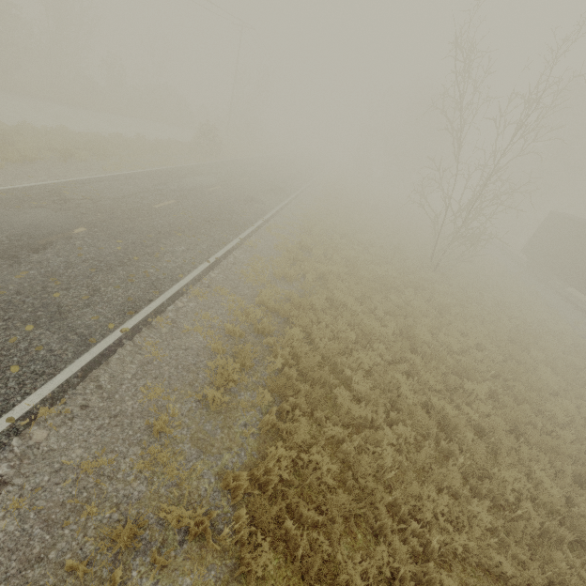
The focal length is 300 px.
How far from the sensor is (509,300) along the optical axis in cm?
1750

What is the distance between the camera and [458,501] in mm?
5744

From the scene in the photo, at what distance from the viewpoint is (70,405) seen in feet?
16.3

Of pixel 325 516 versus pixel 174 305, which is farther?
pixel 174 305

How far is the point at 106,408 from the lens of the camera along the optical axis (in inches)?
203

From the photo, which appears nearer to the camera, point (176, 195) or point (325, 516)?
point (325, 516)

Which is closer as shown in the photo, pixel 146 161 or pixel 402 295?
pixel 402 295

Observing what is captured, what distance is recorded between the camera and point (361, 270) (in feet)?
44.5

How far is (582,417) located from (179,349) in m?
12.2

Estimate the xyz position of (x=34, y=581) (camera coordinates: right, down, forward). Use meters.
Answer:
(-2.85, 3.18, 3.32)

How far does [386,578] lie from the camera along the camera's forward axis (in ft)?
15.0

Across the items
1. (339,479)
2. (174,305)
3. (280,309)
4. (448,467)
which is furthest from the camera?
(280,309)

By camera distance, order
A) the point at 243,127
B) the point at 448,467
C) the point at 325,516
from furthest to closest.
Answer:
the point at 243,127 → the point at 448,467 → the point at 325,516

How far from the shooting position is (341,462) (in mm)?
5915

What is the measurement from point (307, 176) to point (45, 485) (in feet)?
110

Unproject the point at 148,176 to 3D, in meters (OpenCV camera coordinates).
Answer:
(-7.59, -6.16, 15.70)

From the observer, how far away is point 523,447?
285 inches

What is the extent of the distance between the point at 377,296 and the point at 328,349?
15.0ft

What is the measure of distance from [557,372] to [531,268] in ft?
54.1

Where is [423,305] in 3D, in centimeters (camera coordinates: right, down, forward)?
(542, 52, 1257)
